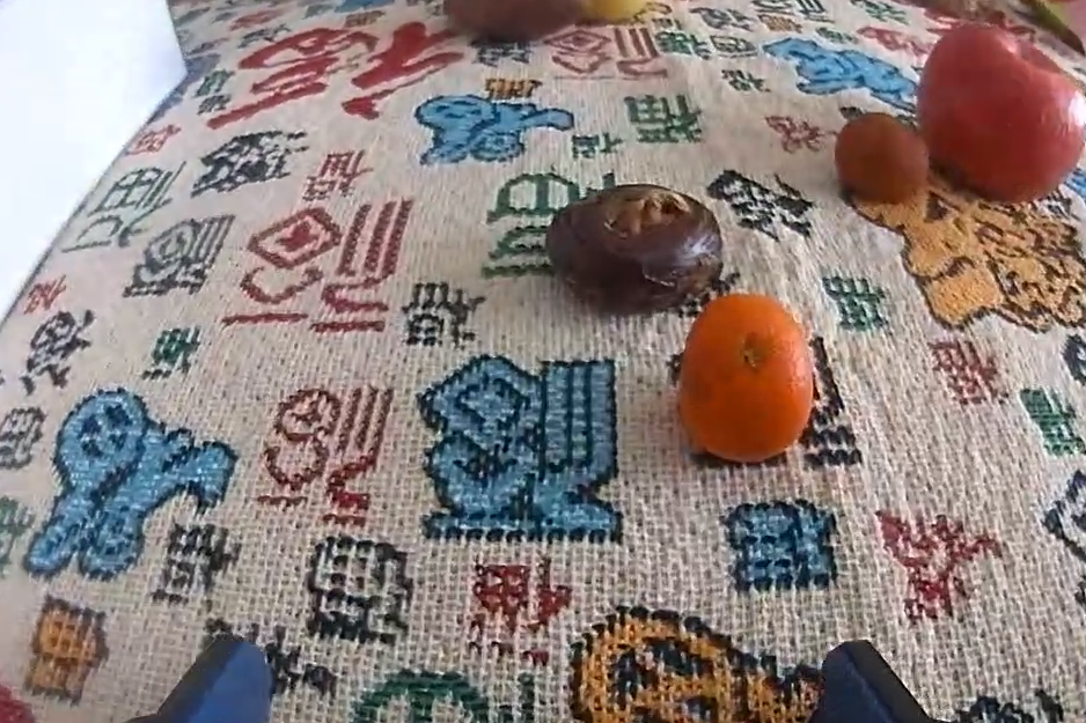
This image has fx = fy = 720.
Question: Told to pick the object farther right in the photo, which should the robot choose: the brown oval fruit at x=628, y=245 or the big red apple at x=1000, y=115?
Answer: the big red apple

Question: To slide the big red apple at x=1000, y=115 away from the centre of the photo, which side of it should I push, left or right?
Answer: left

